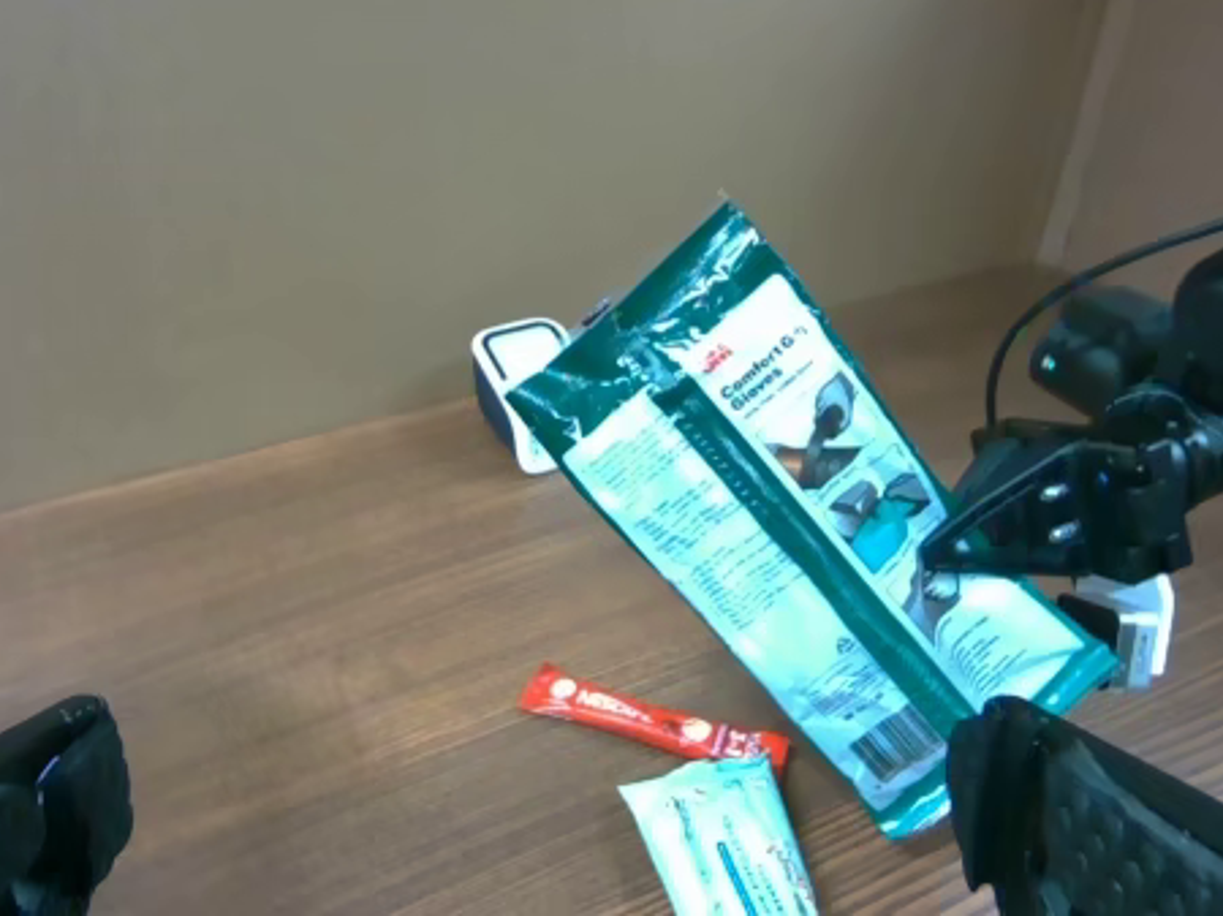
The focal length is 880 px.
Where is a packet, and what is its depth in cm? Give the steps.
Position in the image: (702, 411)
Edge pixels: (705, 618), (908, 446)
Span in the image = sqrt((908 - 705)**2 + (618 - 446)**2) = 266 px
Physical span ~ 11.6 cm
Distance = focal length * physical span / span in the image = 880 * 11.6 / 266 = 38.4 cm
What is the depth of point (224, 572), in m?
0.65
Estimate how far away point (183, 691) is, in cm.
55.1
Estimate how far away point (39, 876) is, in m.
0.08
